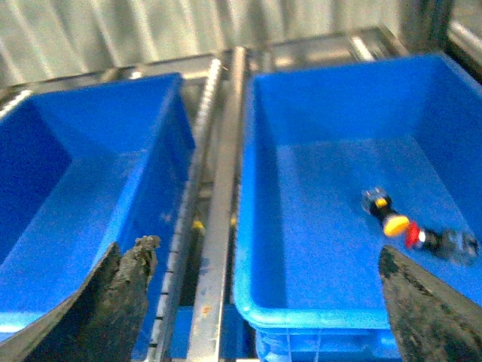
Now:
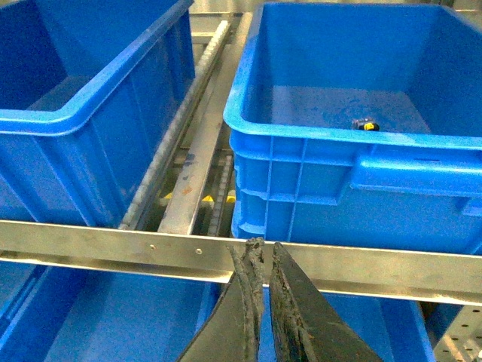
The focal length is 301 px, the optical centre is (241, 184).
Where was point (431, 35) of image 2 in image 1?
[434, 83]
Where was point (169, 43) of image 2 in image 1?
[166, 141]
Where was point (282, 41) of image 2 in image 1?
[279, 105]
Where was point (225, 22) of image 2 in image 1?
[217, 61]
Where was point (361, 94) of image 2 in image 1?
[368, 144]
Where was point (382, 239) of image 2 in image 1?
out of view
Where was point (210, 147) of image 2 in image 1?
[223, 244]
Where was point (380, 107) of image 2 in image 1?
[390, 159]
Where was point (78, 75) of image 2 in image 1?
[83, 158]
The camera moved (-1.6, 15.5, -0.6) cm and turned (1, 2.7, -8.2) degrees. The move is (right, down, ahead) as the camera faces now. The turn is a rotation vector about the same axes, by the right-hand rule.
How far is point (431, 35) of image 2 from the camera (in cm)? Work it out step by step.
Same point in image 1: (434, 83)
Lens distortion: small
Corrected for the turn = (434, 83) rotated by (-1, -2.7, 8.2) degrees = (425, 118)
Disparity in y = 118 - 35 = 83 px
Pixels from centre = 118 - 184 = -66 px
Depth = (focal length * move down - pixels from centre * move ahead) / disparity = (301 * 15.5 - (-66) * (-0.6)) / 83 = (4665.5 - 39.6) / 83 = 4625.9 / 83 = 55.7 cm
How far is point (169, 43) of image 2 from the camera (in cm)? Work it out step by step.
Same point in image 1: (166, 141)
Lens distortion: small
Corrected for the turn = (166, 141) rotated by (-1, -2.7, 8.2) degrees = (158, 134)
Disparity in y = 134 - 43 = 91 px
Pixels from centre = 134 - 184 = -50 px
Depth = (focal length * move down - pixels from centre * move ahead) / disparity = (301 * 15.5 - (-50) * (-0.6)) / 91 = (4665.5 - 30) / 91 = 4635.5 / 91 = 50.9 cm
